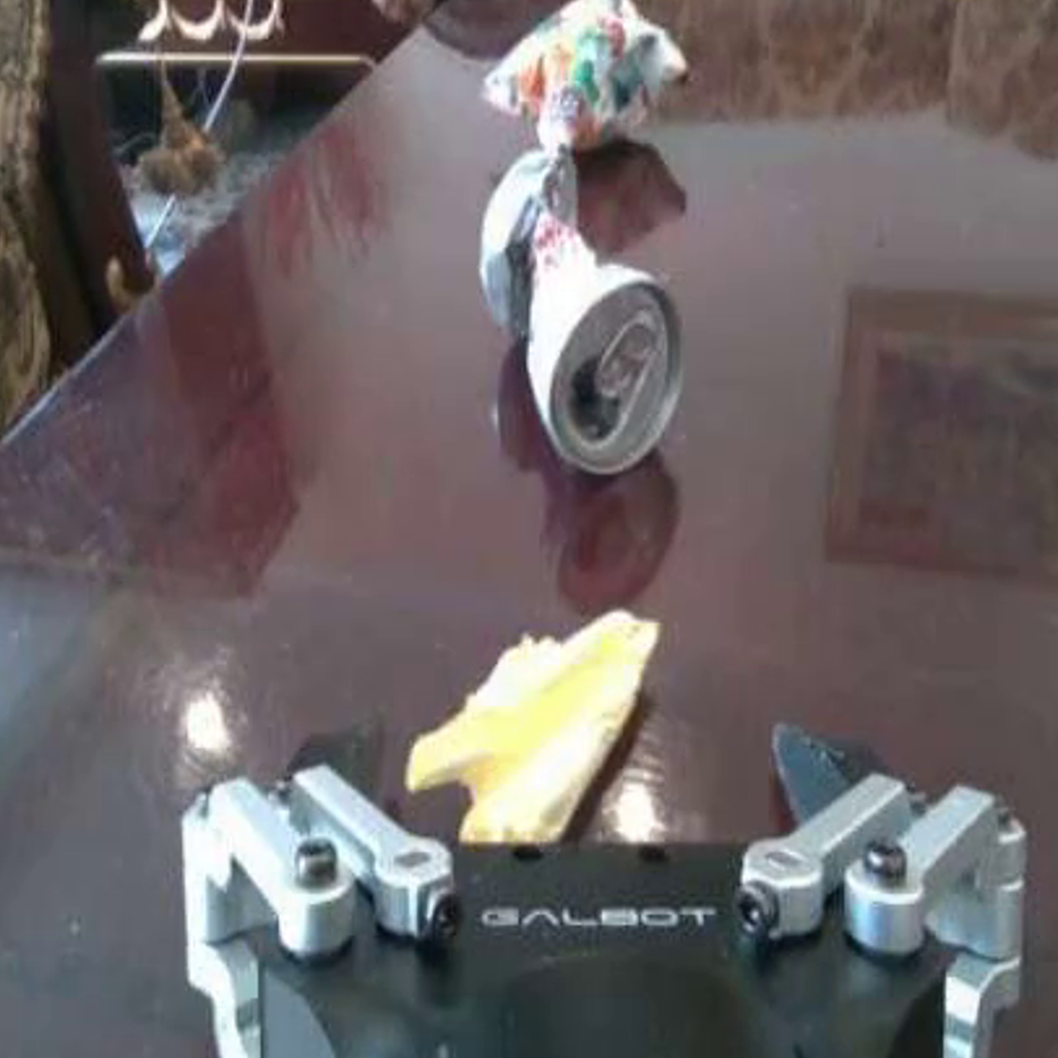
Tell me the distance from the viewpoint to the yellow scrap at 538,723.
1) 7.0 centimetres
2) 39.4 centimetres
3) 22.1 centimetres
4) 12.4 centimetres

3

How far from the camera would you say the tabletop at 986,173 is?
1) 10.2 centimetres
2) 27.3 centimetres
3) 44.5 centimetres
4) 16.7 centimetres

3

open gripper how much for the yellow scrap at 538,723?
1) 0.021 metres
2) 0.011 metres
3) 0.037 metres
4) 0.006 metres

3

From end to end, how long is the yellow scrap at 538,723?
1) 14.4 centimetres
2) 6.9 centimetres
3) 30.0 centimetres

2

